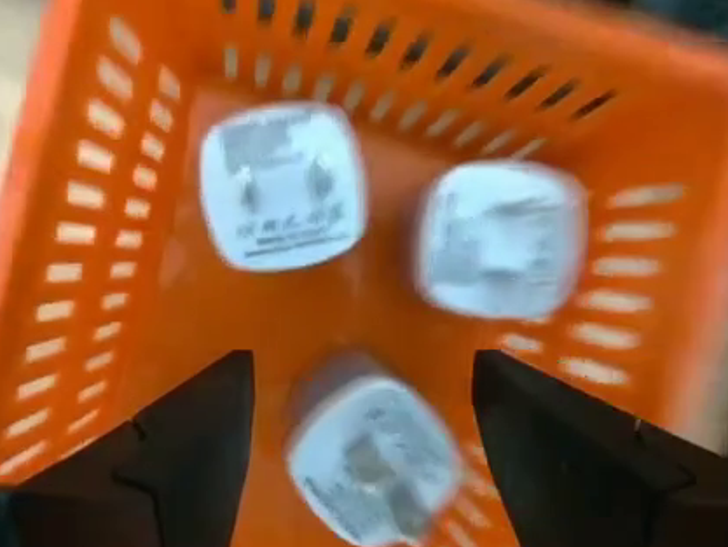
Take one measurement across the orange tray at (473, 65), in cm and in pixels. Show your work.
Actual size: about 11.5 cm
Opposite edges: (3, 190), (705, 364)
Size in pixels = sqrt((705 - 3)^2 + (364 - 190)^2) = 723 px
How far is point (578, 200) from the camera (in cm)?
11.2
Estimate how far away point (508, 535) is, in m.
0.12
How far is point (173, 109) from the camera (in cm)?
12.7
